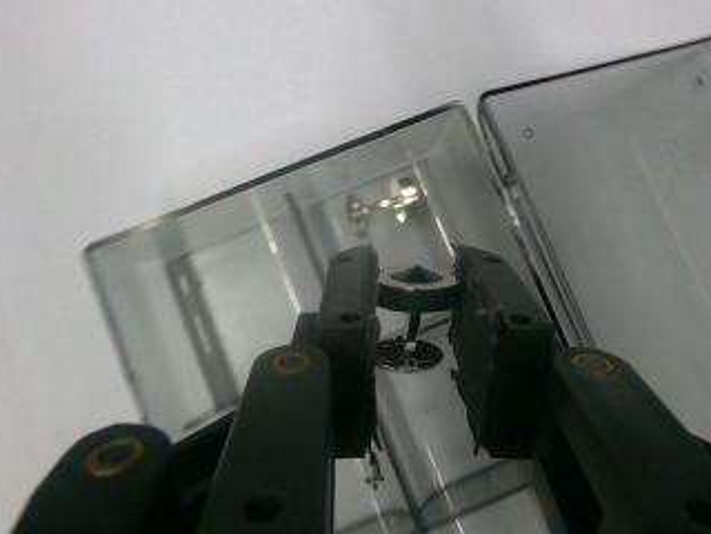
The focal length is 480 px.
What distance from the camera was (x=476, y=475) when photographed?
0.178 m

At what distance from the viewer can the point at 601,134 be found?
18.9cm

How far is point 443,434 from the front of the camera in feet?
0.587

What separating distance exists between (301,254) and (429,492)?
100mm

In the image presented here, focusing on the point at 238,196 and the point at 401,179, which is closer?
the point at 238,196

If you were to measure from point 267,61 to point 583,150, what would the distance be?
5.11 inches

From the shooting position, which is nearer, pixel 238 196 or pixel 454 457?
pixel 238 196

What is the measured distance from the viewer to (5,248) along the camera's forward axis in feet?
0.613

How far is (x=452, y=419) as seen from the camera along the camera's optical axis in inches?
7.06

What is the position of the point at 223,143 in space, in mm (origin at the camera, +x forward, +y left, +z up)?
(189, 51, 48)

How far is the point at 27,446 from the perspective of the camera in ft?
0.592

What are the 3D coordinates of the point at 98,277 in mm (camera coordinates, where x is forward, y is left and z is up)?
(140, 74, -3)

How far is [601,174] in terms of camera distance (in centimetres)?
18.7

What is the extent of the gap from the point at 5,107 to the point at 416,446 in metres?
0.206

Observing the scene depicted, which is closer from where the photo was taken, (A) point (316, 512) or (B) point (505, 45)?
(A) point (316, 512)

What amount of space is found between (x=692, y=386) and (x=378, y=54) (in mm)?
176

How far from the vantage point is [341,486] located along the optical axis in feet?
0.582
